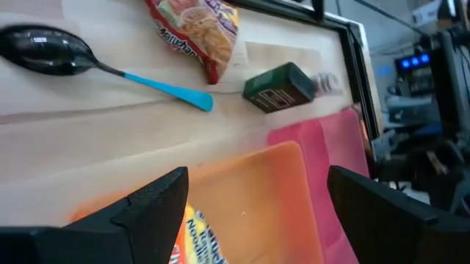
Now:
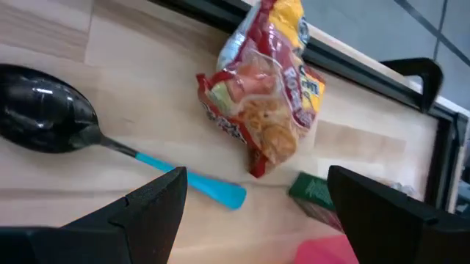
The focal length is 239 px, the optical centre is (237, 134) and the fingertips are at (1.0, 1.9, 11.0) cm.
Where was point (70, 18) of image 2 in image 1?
out of view
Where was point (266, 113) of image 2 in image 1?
[200, 21]
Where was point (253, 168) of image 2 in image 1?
[210, 79]
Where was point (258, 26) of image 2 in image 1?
out of view
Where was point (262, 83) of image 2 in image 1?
out of view
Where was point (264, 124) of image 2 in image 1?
[202, 30]
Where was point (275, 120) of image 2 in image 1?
[207, 24]
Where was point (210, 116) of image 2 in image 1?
[164, 35]
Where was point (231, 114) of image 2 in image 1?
[177, 26]
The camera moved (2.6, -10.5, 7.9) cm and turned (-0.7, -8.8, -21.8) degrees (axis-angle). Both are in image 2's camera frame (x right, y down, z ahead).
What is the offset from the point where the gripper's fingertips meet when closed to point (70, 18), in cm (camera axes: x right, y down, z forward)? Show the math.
Match in image 1: out of view, so can't triangulate
Depth by eye ≈ 14.7 cm
Right of the camera = (x - centre x) * depth / focal length = (70 - 237) * 14.7 / 239 = -10.3 cm
Down from the camera = (y - centre y) * depth / focal length = (18 - 134) * 14.7 / 239 = -7.1 cm
From the fingertips = (right, down, depth) - fingertips = (-10.3, -7.1, 14.7) - (1.0, 1.9, 11.0) = (-11.3, -9.0, 3.7) cm
Would closing now pinch that exact spot? no
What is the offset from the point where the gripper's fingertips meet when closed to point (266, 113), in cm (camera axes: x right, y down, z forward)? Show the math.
Match in image 1: (200, 21)
Lens distortion: small
Without the rotation = (200, 21) rotated by (0.7, 8.8, 21.8) degrees = (281, 18)
Parallax in y = 18 - 113 = -95 px
Pixels from centre = 18 - 134 = -116 px
Depth = (focal length * move down - pixels from centre * move ahead) / parallax = (239 * (-10.5) - (-116) * 7.9) / (-95) = (-2509.5 - (-916.4)) / (-95) = -1593.1 / (-95) = 16.8 cm
Right of the camera = (x - centre x) * depth / focal length = (266 - 237) * 16.8 / 239 = 2.0 cm
Down from the camera = (y - centre y) * depth / focal length = (113 - 134) * 16.8 / 239 = -1.5 cm
From the fingertips = (right, down, depth) - fingertips = (2.0, -1.5, 16.8) - (1.0, 1.9, 11.0) = (1.0, -3.4, 5.8) cm
Would closing now pinch that exact spot? no
